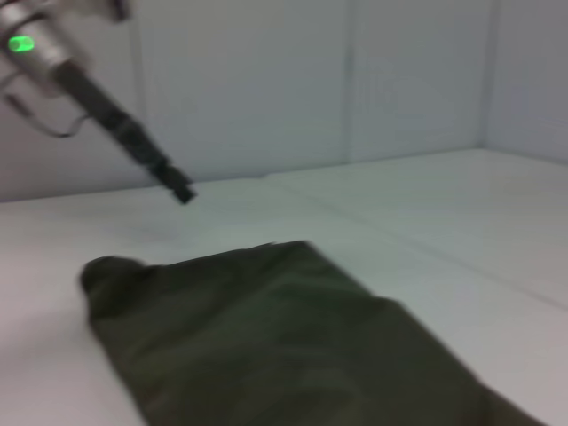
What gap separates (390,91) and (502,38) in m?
0.31

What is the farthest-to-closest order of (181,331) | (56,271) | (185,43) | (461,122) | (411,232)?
1. (461,122)
2. (185,43)
3. (411,232)
4. (56,271)
5. (181,331)

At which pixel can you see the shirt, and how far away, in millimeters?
[267,337], 430 millimeters

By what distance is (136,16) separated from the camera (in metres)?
0.79

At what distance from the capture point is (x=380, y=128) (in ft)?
3.51

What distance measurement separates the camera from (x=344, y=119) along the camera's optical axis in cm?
101.9

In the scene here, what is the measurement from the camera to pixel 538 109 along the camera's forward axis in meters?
1.14

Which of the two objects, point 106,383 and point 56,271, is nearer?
point 106,383

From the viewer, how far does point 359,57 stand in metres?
0.99

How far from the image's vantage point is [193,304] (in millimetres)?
470

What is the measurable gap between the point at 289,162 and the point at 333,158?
96 millimetres

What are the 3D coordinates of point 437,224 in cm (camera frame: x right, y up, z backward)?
(19.8, -1.4, -72.0)

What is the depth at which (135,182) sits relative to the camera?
86.0cm

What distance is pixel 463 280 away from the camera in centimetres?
55.1

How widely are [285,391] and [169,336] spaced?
112 millimetres

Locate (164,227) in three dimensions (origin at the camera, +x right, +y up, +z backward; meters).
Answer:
(-0.158, -0.017, -0.684)

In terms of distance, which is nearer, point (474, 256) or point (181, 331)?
point (181, 331)

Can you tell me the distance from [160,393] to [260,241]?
0.30 metres
